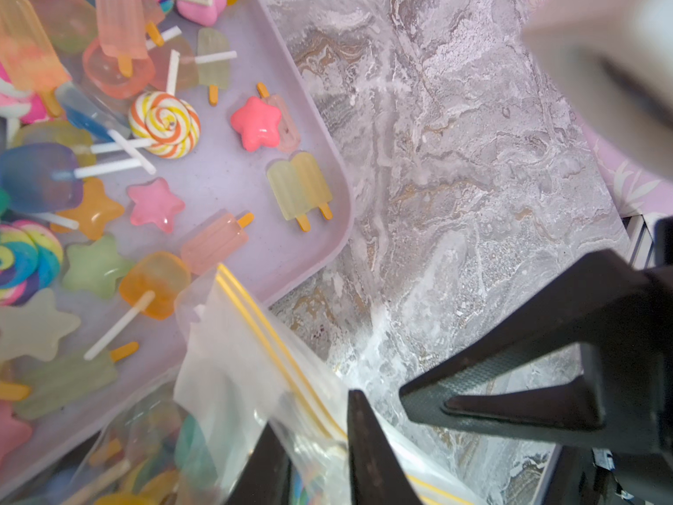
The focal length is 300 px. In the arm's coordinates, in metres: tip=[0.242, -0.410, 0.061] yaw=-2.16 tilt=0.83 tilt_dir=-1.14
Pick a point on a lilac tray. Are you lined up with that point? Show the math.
Lilac tray: at (216, 178)
Spot straight below the gripper: (271, 375)
Offset right in the image ~ -0.031 m
Offset up in the image ~ 0.083 m
Image right, in the arm's axes = (cos(yaw), sin(yaw)) = (cos(-2.16), sin(-2.16)) = (-0.556, -0.831)
Image up, in the arm's axes = (-sin(yaw), cos(yaw)) = (0.831, -0.556)
Move = offset right * image right + offset up * image up = -0.031 * (-0.556, -0.831) + 0.083 * (0.831, -0.556) = (0.086, -0.020) m
Goal = tip + move = (0.242, -0.410) + (0.086, -0.020) = (0.328, -0.430) m
Distance to move = sqrt(0.086**2 + (-0.020)**2) = 0.088 m
Lined up (within 0.02 m)? 0.088 >= 0.02, so no
